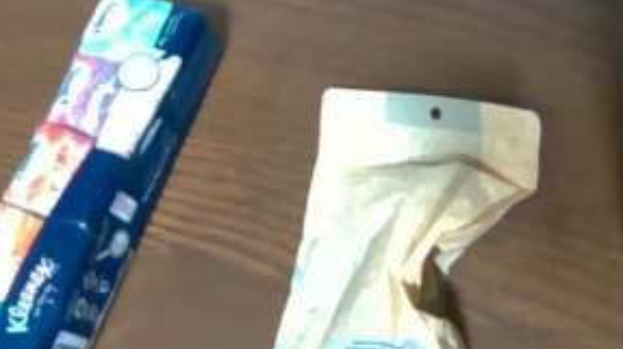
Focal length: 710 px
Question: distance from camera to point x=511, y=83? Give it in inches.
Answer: ~18.4 in

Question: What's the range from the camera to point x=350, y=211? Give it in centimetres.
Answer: ~43.9 cm

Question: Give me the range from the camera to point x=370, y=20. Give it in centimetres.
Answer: ~50.2 cm

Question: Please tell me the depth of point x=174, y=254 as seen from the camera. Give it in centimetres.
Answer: ~46.5 cm

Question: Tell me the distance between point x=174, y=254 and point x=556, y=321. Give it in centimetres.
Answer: ~24.4 cm

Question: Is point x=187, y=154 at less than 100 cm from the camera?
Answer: Yes

